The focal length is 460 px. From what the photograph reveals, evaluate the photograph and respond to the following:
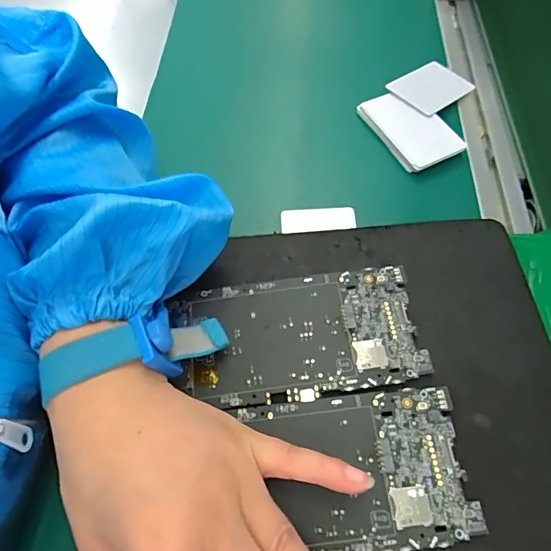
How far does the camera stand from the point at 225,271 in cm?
30.3

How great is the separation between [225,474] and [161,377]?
2.37 inches

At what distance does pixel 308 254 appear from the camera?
30.5 centimetres

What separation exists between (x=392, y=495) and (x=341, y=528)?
0.095ft

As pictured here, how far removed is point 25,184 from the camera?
241 millimetres

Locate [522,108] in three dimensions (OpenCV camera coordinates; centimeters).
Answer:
(36.2, -24.5, 65.3)

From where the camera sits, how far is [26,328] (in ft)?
0.756

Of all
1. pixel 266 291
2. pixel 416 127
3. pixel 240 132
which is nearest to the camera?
pixel 266 291

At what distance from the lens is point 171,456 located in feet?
0.652

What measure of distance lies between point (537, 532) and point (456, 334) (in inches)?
3.89

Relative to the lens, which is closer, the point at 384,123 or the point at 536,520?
the point at 536,520

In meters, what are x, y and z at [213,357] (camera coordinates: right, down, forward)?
(-0.035, 0.047, 0.269)

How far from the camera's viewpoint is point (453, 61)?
1.557 ft

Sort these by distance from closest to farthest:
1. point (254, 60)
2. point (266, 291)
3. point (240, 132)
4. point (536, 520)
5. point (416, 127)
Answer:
1. point (536, 520)
2. point (266, 291)
3. point (416, 127)
4. point (254, 60)
5. point (240, 132)

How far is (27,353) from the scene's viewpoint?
22.7 centimetres

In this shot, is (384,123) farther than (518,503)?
Yes

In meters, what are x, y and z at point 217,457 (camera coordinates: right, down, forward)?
(-0.025, 0.078, 0.204)

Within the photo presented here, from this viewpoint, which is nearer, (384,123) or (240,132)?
(384,123)

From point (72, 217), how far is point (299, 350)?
5.55 inches

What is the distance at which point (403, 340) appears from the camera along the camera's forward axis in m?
0.264

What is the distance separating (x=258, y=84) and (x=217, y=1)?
120 millimetres

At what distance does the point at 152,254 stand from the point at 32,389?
0.280ft

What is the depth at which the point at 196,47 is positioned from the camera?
643mm
